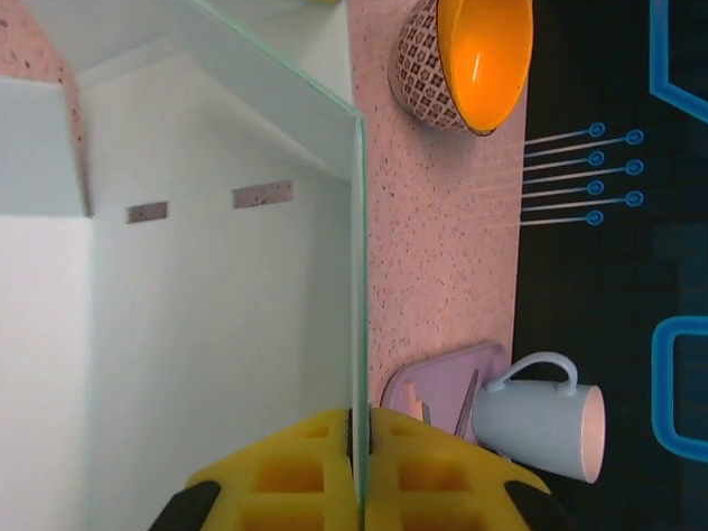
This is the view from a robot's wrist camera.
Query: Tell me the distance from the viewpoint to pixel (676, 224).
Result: 45.0cm
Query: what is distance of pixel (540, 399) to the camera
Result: 39.1cm
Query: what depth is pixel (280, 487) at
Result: 7.1cm
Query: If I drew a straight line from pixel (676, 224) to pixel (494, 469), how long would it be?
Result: 50.2cm
